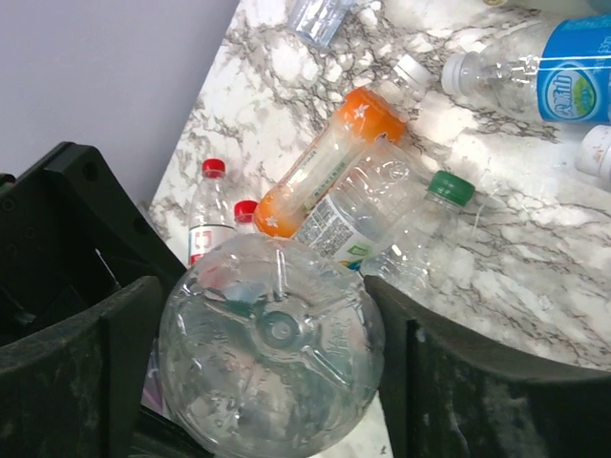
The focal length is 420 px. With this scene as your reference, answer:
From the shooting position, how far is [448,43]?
388 mm

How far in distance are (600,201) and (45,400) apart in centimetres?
33.0

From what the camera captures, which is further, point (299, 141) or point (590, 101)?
point (299, 141)

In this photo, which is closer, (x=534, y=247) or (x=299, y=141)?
(x=534, y=247)

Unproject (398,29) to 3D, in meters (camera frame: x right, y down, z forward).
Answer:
(0.094, -0.205, 0.430)

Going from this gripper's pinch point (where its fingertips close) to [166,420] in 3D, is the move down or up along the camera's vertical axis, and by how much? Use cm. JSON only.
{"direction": "down", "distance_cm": 5.5}

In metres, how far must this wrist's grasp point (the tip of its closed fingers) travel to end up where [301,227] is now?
0.242

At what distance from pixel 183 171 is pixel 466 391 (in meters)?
0.683

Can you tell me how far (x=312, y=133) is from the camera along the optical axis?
49.2cm

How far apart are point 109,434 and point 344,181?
28.9 centimetres

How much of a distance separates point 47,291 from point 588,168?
30.4 centimetres

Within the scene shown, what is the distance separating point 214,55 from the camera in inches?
28.65

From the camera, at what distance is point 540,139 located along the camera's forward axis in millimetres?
320

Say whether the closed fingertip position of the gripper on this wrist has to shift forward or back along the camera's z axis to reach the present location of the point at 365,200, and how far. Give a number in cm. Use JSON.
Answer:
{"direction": "forward", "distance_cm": 19.4}

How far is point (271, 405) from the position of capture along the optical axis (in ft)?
0.382

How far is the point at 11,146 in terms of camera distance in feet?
2.046

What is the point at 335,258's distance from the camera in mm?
358

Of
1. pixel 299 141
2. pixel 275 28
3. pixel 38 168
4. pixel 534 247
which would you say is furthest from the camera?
pixel 275 28

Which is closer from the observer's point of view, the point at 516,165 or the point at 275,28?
the point at 516,165

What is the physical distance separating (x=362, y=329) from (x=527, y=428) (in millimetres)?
70

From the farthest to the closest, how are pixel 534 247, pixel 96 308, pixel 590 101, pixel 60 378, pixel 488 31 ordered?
1. pixel 488 31
2. pixel 534 247
3. pixel 590 101
4. pixel 96 308
5. pixel 60 378

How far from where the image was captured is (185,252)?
0.645 meters

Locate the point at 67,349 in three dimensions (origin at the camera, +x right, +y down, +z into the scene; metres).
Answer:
(-0.048, 0.024, 0.080)

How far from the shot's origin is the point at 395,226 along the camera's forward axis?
0.363m

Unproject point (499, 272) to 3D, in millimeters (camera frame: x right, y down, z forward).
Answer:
(147, 33, 323)

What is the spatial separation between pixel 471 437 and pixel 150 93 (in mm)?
748

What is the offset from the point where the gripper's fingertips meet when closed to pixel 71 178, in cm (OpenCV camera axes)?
(-7.7, -4.0, 1.1)
